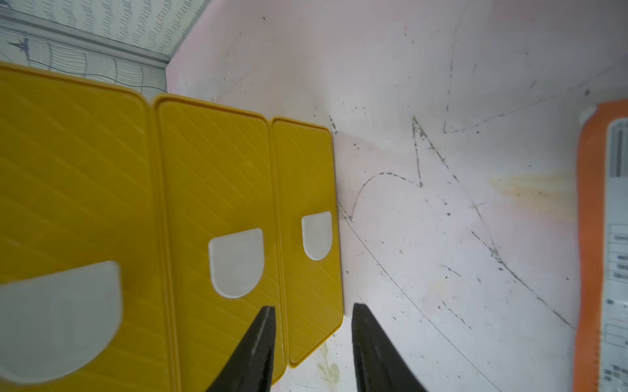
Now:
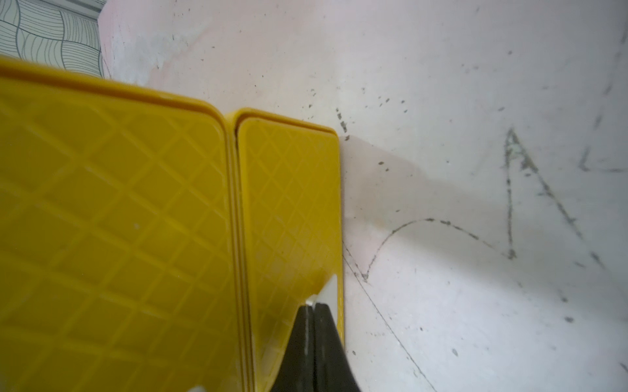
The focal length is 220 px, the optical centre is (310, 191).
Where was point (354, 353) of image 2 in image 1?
[347, 272]
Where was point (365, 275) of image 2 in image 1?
[350, 217]
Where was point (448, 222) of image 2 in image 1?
[391, 173]
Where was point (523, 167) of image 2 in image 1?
[421, 135]
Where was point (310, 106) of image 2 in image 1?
[314, 115]
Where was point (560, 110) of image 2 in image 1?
[432, 104]
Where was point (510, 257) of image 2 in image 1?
[420, 186]
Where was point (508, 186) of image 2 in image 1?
[415, 147]
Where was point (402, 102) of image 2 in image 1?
[363, 108]
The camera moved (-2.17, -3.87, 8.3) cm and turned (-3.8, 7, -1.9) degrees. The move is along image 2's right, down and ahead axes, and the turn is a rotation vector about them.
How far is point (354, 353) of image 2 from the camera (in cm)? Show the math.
Same point in image 1: (347, 272)
Lens distortion: small, but non-square pixels can throw off triangulation
Depth ≈ 14.6 cm
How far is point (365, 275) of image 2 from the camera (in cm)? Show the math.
Same point in image 1: (350, 217)
Lens distortion: small
With the camera's turn undone = (350, 217) rotated by (3.8, -7, 1.9) degrees = (322, 203)
Parallax in y = 203 - 275 = -72 px
Pixels from centre = 203 - 191 = 12 px
Depth = (focal length * move down - pixels from centre * move ahead) / parallax = (220 * (-3.87) - 12 * 8.3) / (-72) = (-851.4 - 99.6) / (-72) = -951 / (-72) = 13.2 cm
